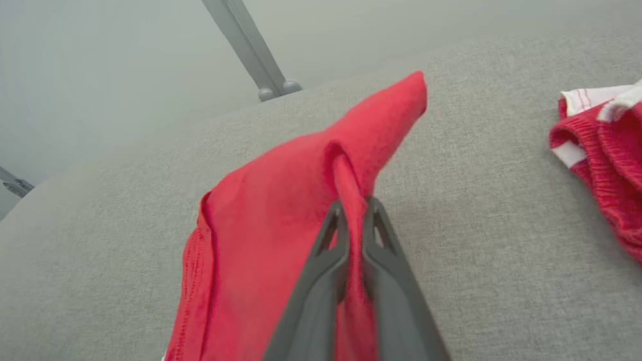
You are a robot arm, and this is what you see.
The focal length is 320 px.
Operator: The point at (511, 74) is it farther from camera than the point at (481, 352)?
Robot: Yes
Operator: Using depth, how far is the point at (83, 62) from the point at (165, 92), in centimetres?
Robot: Approximately 19.2cm.
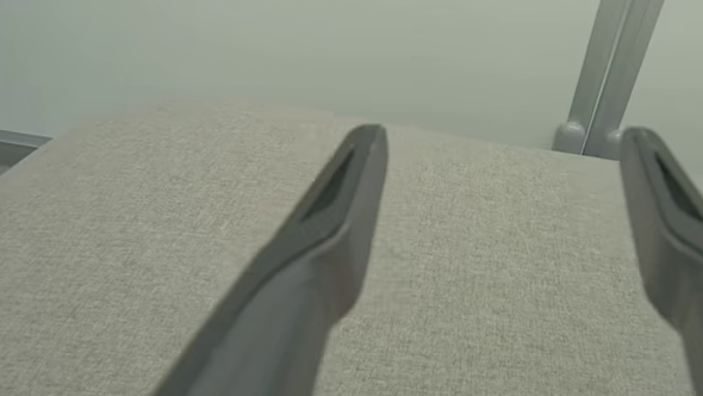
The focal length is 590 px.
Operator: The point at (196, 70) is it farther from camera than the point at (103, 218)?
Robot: Yes
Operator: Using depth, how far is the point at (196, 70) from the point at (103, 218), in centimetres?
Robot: Approximately 49.1cm.
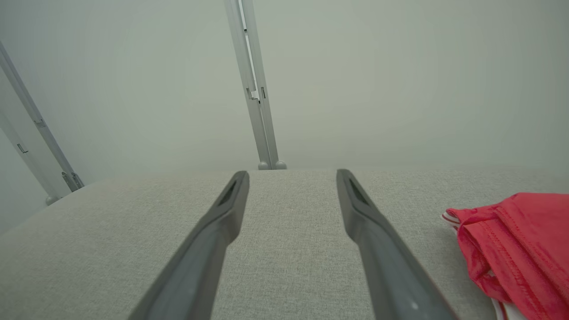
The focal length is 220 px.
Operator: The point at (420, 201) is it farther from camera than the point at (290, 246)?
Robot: Yes
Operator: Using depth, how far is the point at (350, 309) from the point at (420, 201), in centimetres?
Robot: Approximately 19.8cm.
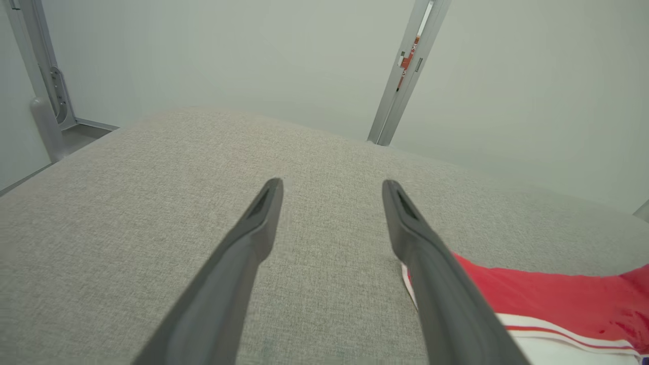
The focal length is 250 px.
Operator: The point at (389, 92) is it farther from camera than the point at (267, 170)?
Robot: Yes
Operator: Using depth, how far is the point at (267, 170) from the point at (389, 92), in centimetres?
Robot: Approximately 52.4cm.
